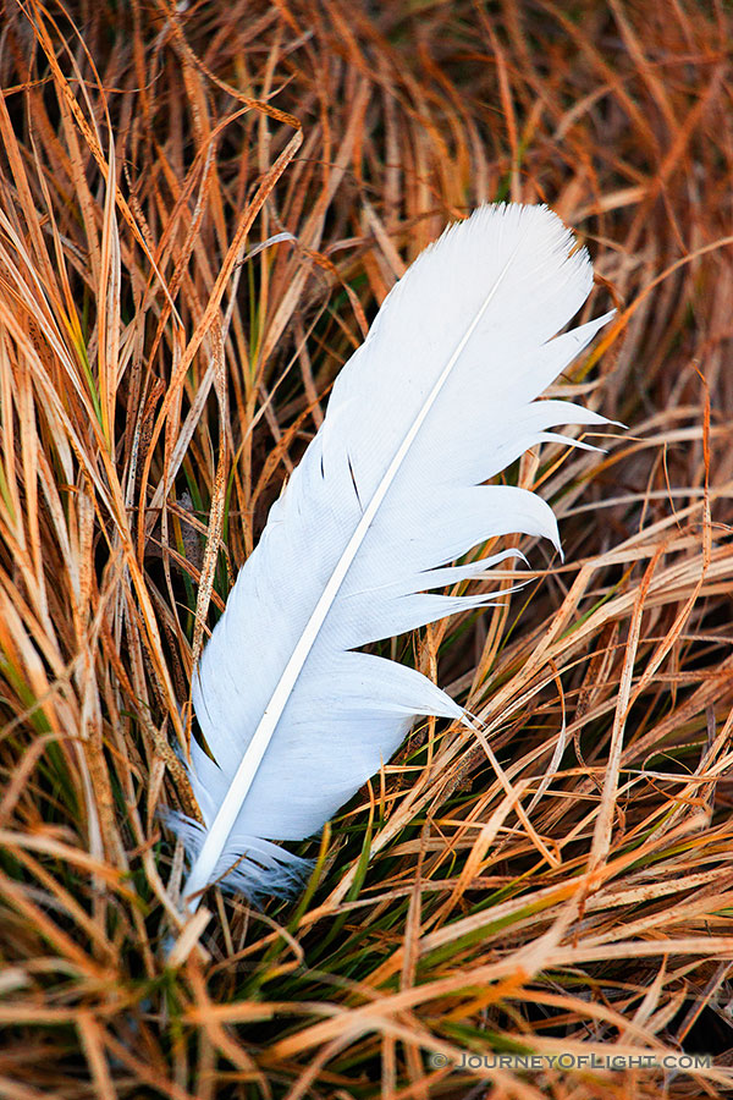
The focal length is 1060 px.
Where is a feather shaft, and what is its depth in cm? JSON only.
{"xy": [381, 538], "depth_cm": 18.2}
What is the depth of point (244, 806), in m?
0.18
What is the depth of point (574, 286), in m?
0.18
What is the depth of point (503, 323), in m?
0.18
